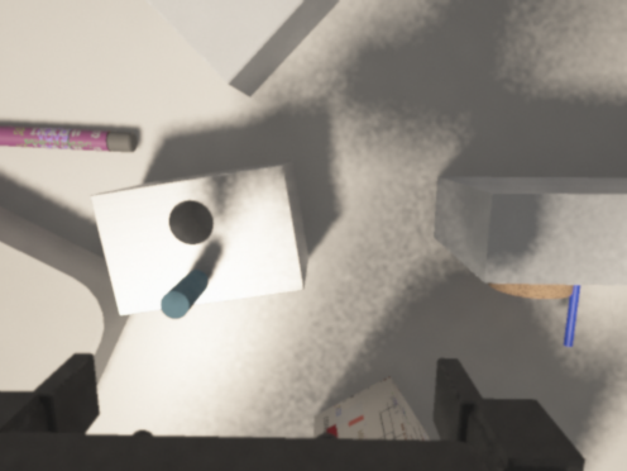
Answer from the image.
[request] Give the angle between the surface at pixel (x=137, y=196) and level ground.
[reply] 0 deg
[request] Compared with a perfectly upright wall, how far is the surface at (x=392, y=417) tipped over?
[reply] 0 deg
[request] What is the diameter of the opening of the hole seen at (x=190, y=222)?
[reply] 21 mm
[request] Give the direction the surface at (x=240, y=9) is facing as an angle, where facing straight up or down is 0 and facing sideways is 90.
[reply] 0 deg
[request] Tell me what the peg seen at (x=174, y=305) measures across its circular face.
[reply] 12 mm
